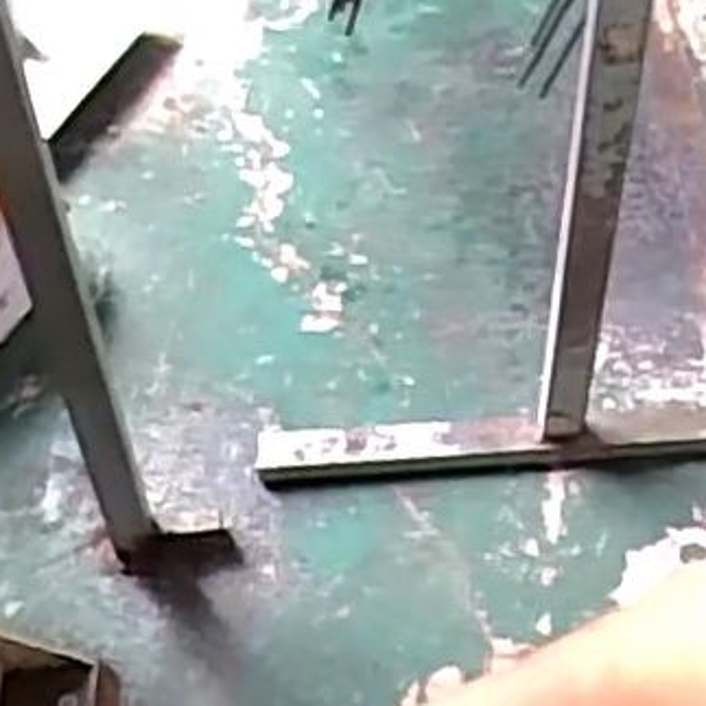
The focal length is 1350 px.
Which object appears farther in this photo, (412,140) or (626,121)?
(412,140)

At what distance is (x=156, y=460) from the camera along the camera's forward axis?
1781mm

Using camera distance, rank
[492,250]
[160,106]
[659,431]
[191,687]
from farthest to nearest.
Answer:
1. [160,106]
2. [492,250]
3. [659,431]
4. [191,687]

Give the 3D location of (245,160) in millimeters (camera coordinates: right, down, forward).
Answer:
(-172, -311, 2177)

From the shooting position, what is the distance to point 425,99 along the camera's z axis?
7.221 feet

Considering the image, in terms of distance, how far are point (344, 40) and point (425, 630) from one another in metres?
1.042

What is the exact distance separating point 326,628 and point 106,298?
0.626m

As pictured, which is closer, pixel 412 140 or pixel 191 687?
pixel 191 687

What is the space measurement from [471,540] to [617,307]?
1.427ft

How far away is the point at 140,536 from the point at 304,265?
514 mm

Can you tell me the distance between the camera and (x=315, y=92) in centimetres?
222.9

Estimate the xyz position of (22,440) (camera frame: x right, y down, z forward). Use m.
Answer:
(-0.422, 0.109, 1.795)

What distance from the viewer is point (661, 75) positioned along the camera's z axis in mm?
2145

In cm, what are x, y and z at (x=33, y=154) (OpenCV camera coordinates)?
(-28.7, -18.1, 123.5)

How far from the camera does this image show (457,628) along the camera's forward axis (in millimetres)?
1655

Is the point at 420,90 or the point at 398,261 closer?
the point at 398,261

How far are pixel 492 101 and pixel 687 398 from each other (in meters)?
0.622

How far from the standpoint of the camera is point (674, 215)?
2.007 m

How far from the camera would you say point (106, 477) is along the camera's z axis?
1.643m

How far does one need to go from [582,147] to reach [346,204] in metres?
0.847

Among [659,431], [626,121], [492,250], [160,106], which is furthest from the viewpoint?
[160,106]

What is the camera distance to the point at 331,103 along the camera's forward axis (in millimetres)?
2193

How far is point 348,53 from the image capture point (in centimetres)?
225.7
